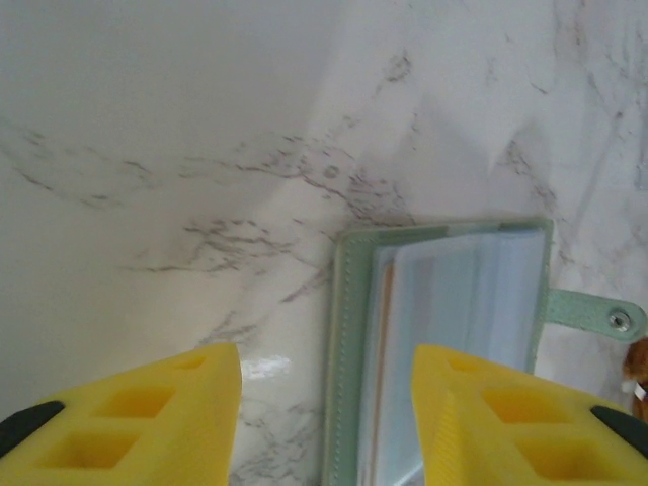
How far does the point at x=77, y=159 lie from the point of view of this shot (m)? The range from the camera to the point at x=77, y=159 is 0.079 m.
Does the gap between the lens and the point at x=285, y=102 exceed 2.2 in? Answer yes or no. yes
